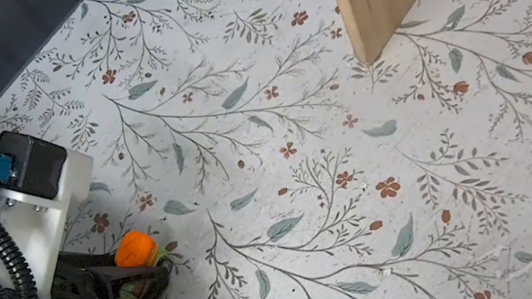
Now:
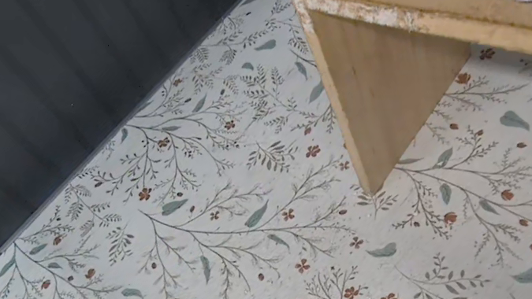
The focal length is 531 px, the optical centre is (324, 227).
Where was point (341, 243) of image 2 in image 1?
[333, 122]
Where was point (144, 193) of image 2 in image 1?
[108, 76]
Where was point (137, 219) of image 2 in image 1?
[101, 105]
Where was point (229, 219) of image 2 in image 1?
[204, 101]
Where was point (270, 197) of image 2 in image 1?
[251, 74]
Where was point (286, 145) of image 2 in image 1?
[268, 13]
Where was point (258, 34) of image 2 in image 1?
out of view
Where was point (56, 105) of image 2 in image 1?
out of view
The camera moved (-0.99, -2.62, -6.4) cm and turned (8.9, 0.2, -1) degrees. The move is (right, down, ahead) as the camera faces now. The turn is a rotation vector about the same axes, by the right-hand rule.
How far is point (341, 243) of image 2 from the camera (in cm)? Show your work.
Match in image 1: (333, 122)
Lens distortion: small, but non-square pixels can throw off triangulation
Depth ≈ 50.1 cm
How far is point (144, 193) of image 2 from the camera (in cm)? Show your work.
Match in image 1: (108, 76)
Lens distortion: small, but non-square pixels can throw off triangulation
Depth ≈ 62.4 cm
